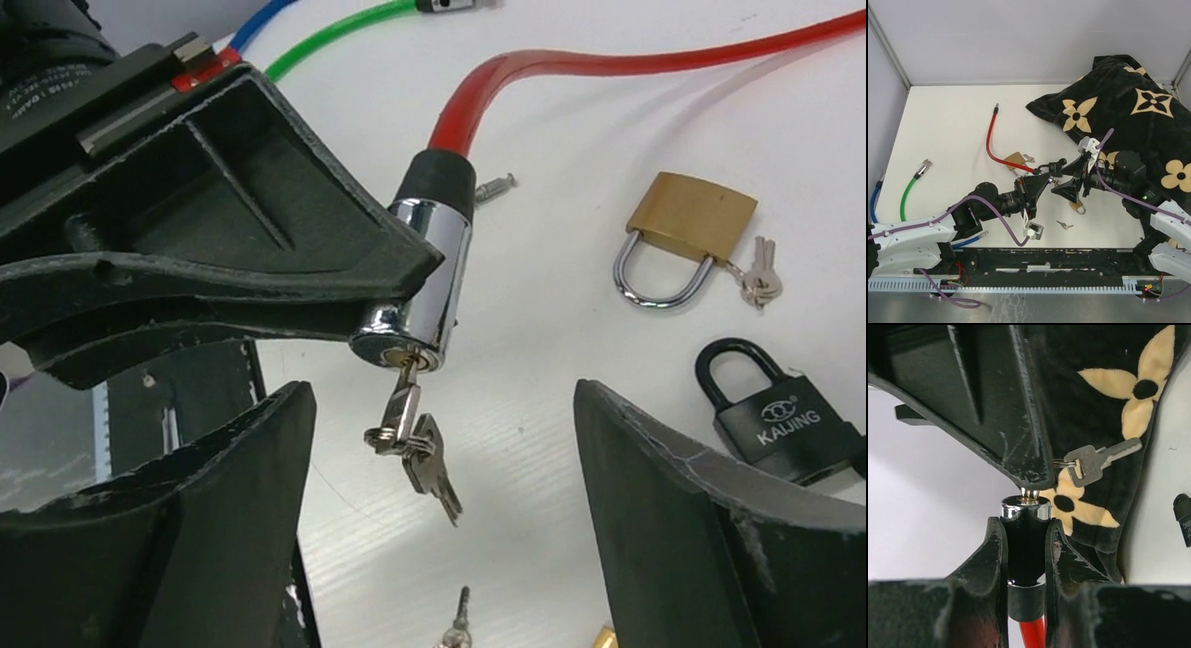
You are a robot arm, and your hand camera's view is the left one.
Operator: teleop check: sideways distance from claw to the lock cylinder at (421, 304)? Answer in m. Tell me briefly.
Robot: That's 0.005 metres left.
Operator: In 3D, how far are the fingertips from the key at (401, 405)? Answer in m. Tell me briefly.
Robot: The key at (401, 405) is 0.016 metres away.
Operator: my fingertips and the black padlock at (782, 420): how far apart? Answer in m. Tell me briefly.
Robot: approx 0.225 metres
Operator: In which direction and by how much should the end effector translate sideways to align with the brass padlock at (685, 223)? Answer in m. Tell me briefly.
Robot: 0.152 metres right, approximately.
